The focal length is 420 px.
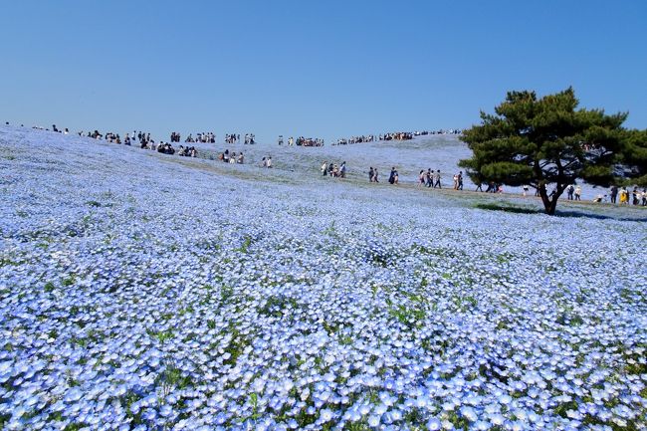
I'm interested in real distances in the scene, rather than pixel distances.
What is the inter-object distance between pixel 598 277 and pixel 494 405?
225 inches

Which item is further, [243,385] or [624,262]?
[624,262]

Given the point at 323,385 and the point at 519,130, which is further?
the point at 519,130

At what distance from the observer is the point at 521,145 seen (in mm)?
21172

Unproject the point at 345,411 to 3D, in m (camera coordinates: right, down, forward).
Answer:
(0.18, 1.59, 3.44)

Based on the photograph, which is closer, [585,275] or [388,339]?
[388,339]

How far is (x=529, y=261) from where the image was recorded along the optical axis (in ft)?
29.7

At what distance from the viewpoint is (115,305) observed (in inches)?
216

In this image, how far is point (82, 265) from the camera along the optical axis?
6.76m

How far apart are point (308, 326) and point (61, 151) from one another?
2709 cm

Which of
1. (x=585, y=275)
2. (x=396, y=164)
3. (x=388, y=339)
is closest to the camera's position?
(x=388, y=339)

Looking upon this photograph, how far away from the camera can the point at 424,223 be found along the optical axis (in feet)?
45.2

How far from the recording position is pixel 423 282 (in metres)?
7.22

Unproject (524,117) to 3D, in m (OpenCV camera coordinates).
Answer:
(10.25, -4.98, 21.67)

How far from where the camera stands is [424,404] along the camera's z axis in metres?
3.36

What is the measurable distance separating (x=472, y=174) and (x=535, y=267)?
1575cm

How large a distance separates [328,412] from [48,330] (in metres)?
3.34

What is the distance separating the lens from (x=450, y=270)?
791 centimetres

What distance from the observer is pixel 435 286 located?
22.6 ft

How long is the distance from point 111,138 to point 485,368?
49922 mm

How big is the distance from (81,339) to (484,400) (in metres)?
4.09

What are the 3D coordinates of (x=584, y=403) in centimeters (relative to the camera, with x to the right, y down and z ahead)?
(232, 167, 377)

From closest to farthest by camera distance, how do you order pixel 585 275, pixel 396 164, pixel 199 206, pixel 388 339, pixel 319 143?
pixel 388 339 → pixel 585 275 → pixel 199 206 → pixel 396 164 → pixel 319 143
